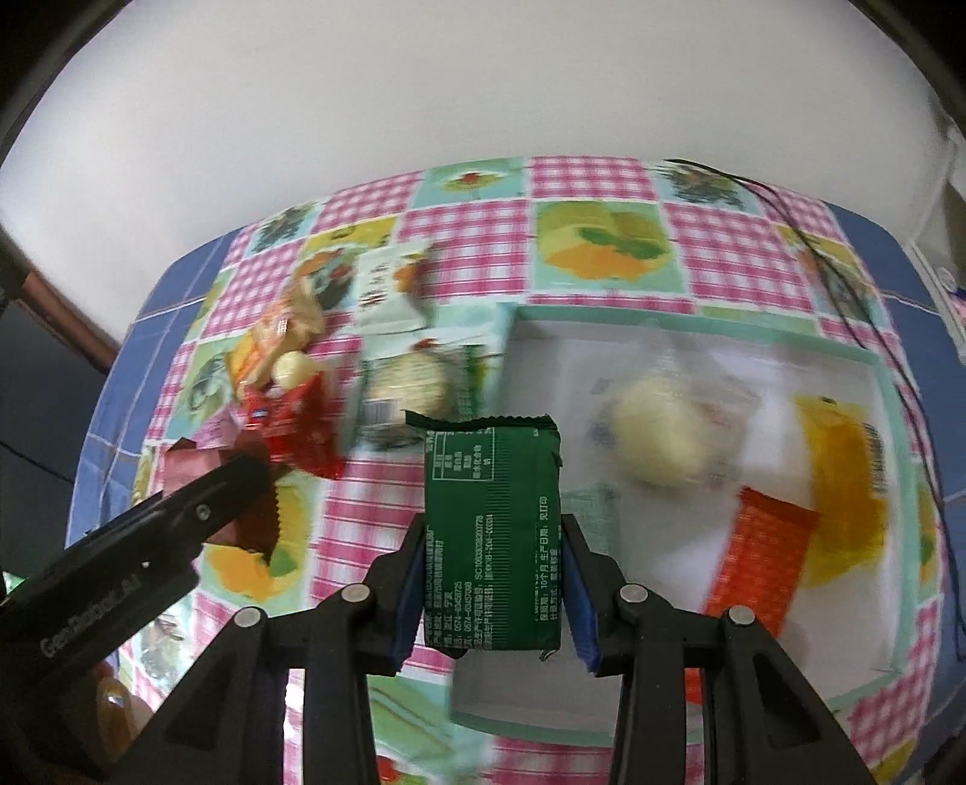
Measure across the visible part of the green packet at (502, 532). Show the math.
Actual size: about 3.9 cm
Opposite edges: (426, 532), (560, 532)
Size in the image = 560 - 426 = 134 px
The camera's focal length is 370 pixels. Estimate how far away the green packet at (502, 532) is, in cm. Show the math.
Depth = focal length * actual size / size in the image = 370 * 3.9 / 134 = 10.8 cm
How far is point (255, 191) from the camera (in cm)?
37.6
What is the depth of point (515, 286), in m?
0.261
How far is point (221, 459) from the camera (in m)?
0.116
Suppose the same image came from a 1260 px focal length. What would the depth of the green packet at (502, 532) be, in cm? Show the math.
Depth = focal length * actual size / size in the image = 1260 * 3.9 / 134 = 36.7 cm
